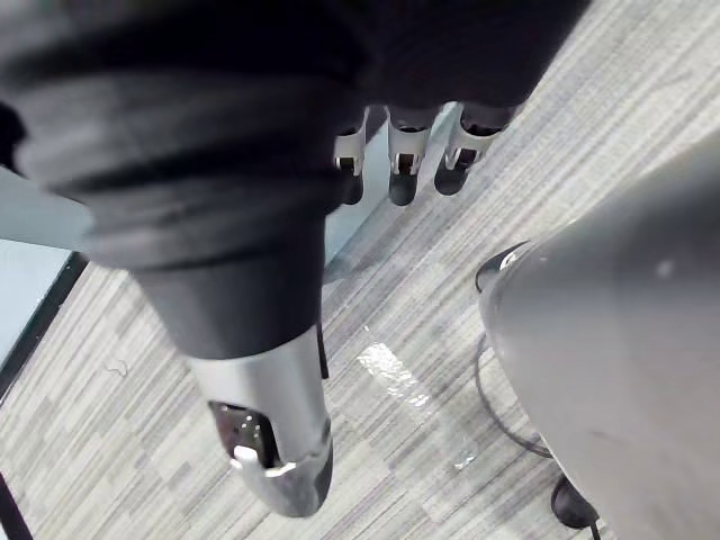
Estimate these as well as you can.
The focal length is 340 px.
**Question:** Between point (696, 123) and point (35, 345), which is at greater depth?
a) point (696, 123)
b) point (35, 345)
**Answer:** b

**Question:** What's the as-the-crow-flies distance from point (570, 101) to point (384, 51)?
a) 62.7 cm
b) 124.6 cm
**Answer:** a

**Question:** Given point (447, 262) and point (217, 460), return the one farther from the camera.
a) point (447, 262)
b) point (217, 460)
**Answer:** b

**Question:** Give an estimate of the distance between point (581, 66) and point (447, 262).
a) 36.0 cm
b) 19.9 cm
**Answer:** a

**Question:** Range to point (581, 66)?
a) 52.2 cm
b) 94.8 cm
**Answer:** a

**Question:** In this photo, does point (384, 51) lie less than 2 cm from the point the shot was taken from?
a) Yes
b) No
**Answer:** b

